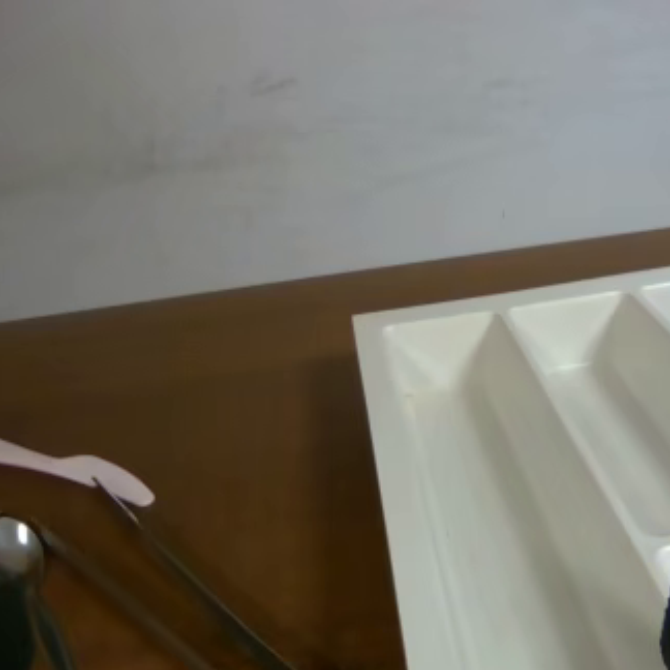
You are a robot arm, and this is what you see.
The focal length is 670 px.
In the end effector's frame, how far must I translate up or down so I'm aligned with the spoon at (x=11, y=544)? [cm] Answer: 15.8 cm down.
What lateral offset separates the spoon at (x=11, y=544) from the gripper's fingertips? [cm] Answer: 17.5 cm to the left.
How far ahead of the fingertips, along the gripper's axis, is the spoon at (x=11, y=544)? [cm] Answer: 19.8 cm.
